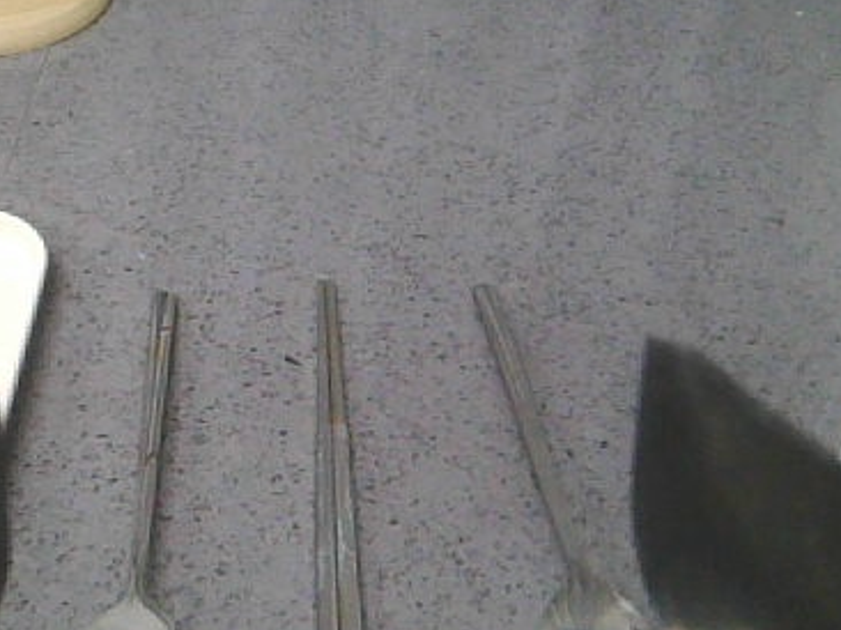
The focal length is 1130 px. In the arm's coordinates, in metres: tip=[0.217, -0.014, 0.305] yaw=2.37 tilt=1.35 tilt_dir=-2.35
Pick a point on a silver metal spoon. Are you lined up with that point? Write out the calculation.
Silver metal spoon: pixel (554, 525)
Going straight down, the gripper lands: below the image
Gap right in the image ≈ 0.075 m
Gap up in the image ≈ 0.150 m
Image right, in the arm's axes = (cos(yaw), sin(yaw)) = (cos(2.37), sin(2.37)) = (-0.717, 0.697)
Image up, in the arm's axes = (-sin(yaw), cos(yaw)) = (-0.697, -0.717)
Move = gap right × image right + gap up × image up = 0.075 × (-0.717, 0.697) + 0.150 × (-0.697, -0.717) = (-0.158, -0.055) m
Goal = tip + move = (0.217, -0.014) + (-0.158, -0.055) = (0.059, -0.069) m
Distance to move = √((-0.158)² + (-0.055)²) = 0.167 m
Lined up (within 0.02 m)? 0.167 ≥ 0.02, so no
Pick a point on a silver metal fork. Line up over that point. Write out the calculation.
Silver metal fork: pixel (145, 548)
Going straight down, the gripper lands: below the image
Gap right in the image ≈ -0.050 m
Gap up in the image ≈ 0.137 m
Image right, in the arm's axes = (cos(yaw), sin(yaw)) = (cos(2.37), sin(2.37)) = (-0.717, 0.697)
Image up, in the arm's axes = (-sin(yaw), cos(yaw)) = (-0.697, -0.717)
Move = gap right × image right + gap up × image up = -0.050 × (-0.717, 0.697) + 0.137 × (-0.697, -0.717) = (-0.060, -0.133) m
Goal = tip + move = (0.217, -0.014) + (-0.060, -0.133) = (0.157, -0.147) m
Distance to move = √((-0.060)² + (-0.133)²) = 0.146 m
Lined up already (within 0.02 m)? 0.146 ≥ 0.02, so no
